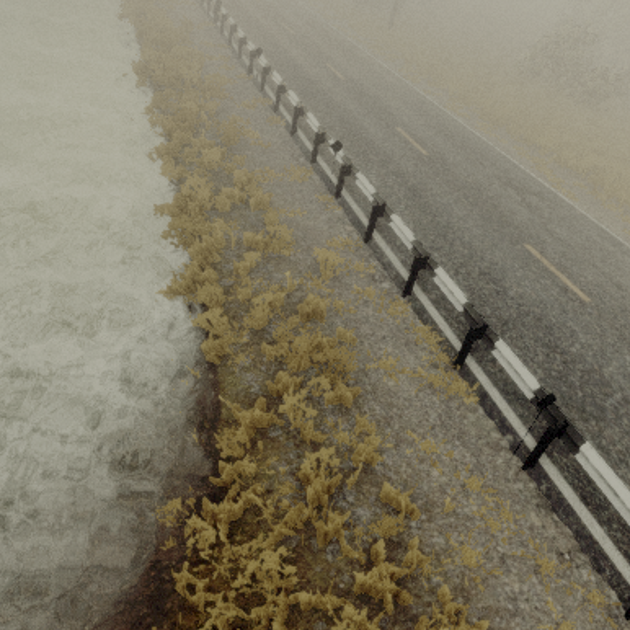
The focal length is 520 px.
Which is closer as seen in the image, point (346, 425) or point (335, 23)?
point (346, 425)

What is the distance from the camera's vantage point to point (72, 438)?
6853 millimetres

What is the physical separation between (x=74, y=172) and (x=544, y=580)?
12.8m

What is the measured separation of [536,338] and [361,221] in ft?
15.6

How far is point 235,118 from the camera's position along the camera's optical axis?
1614 cm

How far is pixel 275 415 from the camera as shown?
6939 millimetres

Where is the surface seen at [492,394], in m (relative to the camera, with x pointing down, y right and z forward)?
(1.24, 2.79, 7.98)

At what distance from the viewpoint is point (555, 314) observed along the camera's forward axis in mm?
9909

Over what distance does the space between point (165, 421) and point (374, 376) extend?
3.13m

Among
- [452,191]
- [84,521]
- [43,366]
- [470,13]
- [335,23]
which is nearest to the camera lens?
[84,521]

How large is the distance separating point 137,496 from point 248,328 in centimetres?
319

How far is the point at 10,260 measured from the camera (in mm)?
9841

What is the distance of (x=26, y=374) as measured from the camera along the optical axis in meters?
7.67

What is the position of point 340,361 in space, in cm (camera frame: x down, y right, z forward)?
(69, 39, 760)

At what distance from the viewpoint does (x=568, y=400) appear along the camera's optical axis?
8.03 metres

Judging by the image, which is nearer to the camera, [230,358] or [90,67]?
[230,358]

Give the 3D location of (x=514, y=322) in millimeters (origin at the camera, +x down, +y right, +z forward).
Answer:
(144, 3748, 9519)

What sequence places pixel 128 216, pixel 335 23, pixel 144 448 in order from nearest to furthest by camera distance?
pixel 144 448
pixel 128 216
pixel 335 23

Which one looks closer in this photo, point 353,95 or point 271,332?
point 271,332

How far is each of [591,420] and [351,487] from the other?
13.3 feet

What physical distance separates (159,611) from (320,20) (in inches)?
1328
